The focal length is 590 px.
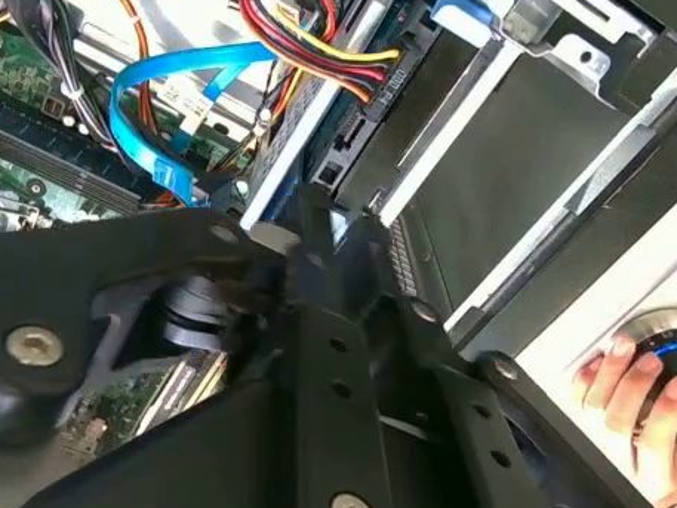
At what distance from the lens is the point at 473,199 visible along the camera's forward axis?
0.935 feet

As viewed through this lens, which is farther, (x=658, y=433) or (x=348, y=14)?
(x=658, y=433)

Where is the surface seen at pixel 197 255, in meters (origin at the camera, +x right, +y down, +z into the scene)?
(-0.024, 0.000, 0.100)

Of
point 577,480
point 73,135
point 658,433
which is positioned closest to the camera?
point 577,480

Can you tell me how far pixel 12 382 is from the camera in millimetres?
61

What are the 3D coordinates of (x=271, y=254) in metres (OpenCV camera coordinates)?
(-0.013, 0.000, 0.115)

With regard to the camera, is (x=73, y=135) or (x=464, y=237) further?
(x=73, y=135)

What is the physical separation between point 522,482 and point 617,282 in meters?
0.371

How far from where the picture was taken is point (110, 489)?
5.9 centimetres

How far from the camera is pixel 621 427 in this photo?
0.406 meters

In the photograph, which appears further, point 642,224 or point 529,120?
point 529,120

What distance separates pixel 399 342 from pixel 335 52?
95mm

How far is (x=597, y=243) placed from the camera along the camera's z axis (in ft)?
0.613

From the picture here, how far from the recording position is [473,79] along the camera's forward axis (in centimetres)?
17.9

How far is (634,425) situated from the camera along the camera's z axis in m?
0.403

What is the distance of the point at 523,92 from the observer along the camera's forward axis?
0.933 ft

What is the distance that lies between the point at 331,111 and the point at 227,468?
0.154m

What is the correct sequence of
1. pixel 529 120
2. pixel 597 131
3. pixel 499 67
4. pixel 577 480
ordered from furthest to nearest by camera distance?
pixel 529 120 → pixel 597 131 → pixel 499 67 → pixel 577 480

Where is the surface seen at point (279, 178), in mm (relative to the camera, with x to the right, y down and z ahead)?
(-20, -26, 200)

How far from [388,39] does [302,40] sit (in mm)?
26

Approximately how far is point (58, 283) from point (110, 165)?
259 millimetres

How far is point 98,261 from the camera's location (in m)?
0.086

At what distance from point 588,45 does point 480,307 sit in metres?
0.088
